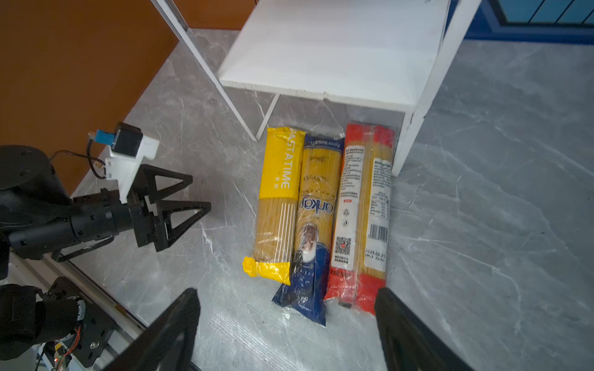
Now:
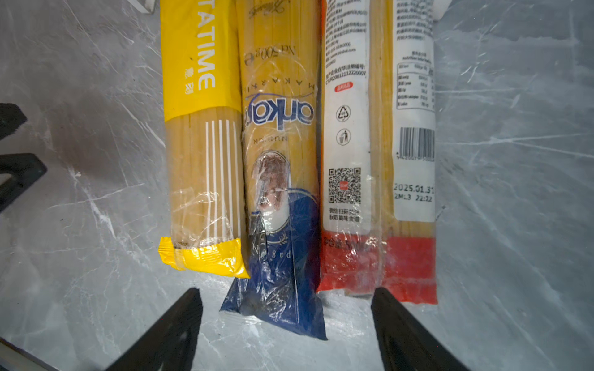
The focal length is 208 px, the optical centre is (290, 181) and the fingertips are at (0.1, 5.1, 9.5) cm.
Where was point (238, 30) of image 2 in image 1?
[302, 164]
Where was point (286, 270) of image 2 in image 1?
[310, 282]
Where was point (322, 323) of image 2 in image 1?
[324, 317]
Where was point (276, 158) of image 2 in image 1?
[312, 226]
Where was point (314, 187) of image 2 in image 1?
[328, 244]
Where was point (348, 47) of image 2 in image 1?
[351, 184]
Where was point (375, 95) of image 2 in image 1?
[361, 207]
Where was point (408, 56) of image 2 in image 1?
[377, 193]
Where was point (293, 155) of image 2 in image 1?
[320, 227]
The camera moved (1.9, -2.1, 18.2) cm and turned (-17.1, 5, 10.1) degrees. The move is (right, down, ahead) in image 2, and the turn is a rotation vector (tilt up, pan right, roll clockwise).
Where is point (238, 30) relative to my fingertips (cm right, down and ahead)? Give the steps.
In image 1: (302, 164)
Lens distortion: small, but non-square pixels can throw off triangulation
Depth ≈ 18.2 cm
Right of the camera ≈ -4.6 cm
Down from the camera ≈ -12.3 cm
From the fingertips = (right, down, depth) - fingertips = (-4.6, -12.3, 18.2) - (0.1, 5.1, 9.5) = (-4.7, -17.4, 8.7) cm
Would the fingertips close on that exact spot? no
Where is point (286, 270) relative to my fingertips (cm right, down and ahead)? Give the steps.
In image 1: (310, 282)
Lens distortion: small, but non-square pixels can throw off triangulation
Depth ≈ 14.7 cm
Right of the camera ≈ -0.3 cm
Down from the camera ≈ 5.9 cm
From the fingertips = (right, down, depth) - fingertips = (-0.3, 5.9, 14.7) - (0.1, 5.1, 9.5) = (-0.4, 0.8, 5.2) cm
Would the fingertips close on that exact spot? no
